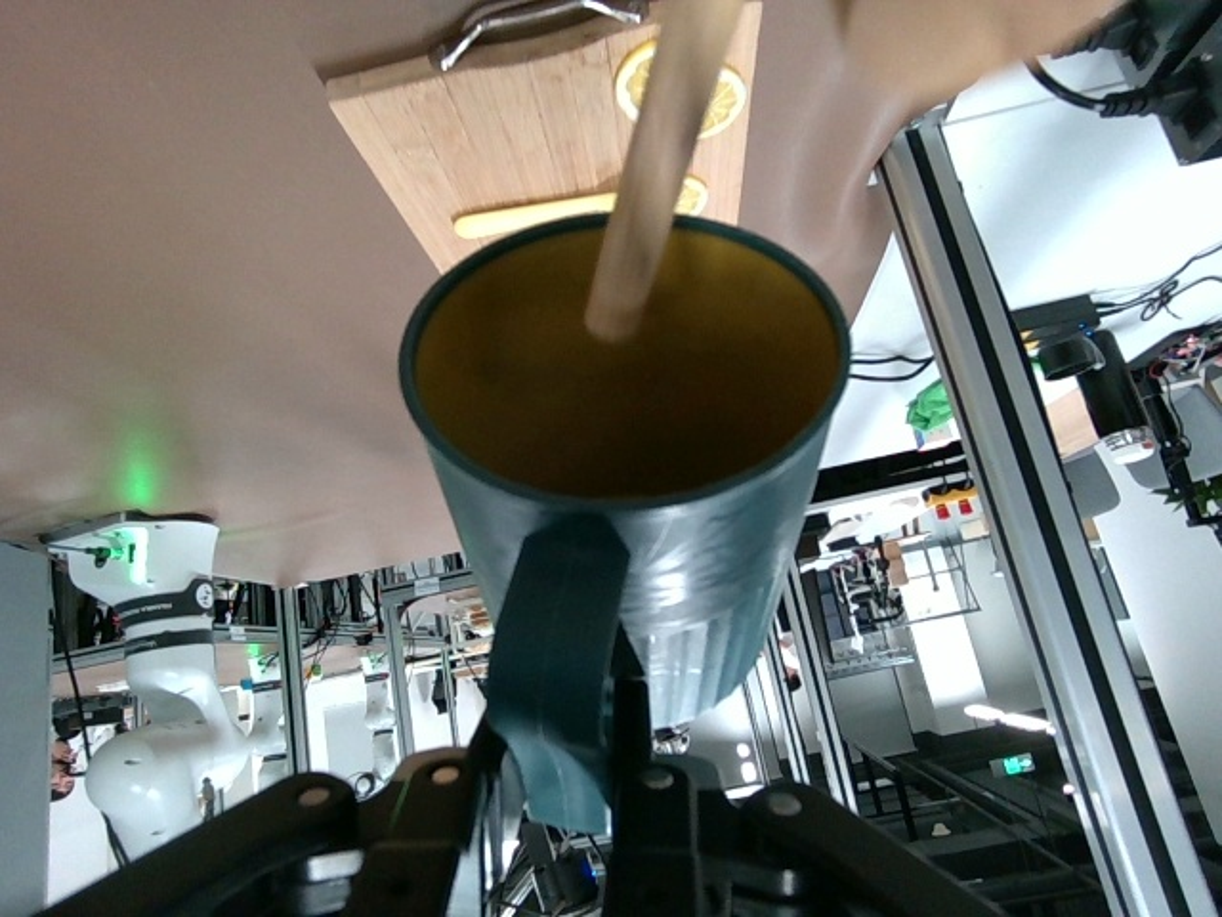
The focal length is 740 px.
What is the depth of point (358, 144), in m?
0.427
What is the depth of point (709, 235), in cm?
15.2
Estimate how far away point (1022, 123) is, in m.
0.578
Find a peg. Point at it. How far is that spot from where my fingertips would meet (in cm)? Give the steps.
Where the fingertips would meet: at (570, 746), depth ≈ 16.4 cm
Peg: at (653, 172), depth ≈ 12.5 cm
Ahead = object depth - fingertip depth = 12.5 - 16.4 = -3.9 cm
Right of the fingertips ≈ 1.7 cm
Down from the fingertips ≈ -11.2 cm
Total distance = sqrt(ahead^2 + right^2 + down^2) = sqrt((-3.9)^2 + 1.7^2 + (-11.2)^2) = 12.0 cm
